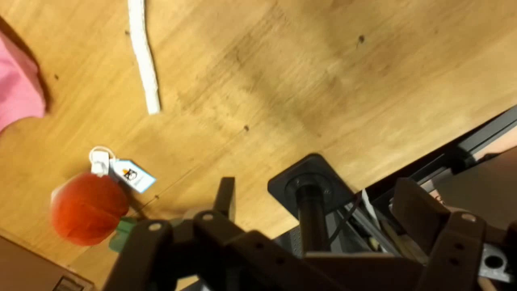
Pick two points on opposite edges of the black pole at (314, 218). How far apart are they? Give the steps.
Real size ≈ 2.7 cm
Edges: (299, 220), (324, 217)
Size in the image = √((324 - 299)² + (220 - 217)²) = 25 px
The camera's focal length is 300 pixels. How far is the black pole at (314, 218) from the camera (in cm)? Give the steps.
Distance from the camera = focal length · real size / size in the image = 300 · 2.7 / 25 = 32.4 cm
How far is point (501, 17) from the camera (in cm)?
24.9
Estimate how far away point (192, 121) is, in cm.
31.7
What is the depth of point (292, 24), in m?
0.260
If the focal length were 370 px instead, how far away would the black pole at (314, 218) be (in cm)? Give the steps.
Distance from the camera = focal length · real size / size in the image = 370 · 2.7 / 25 = 40.0 cm
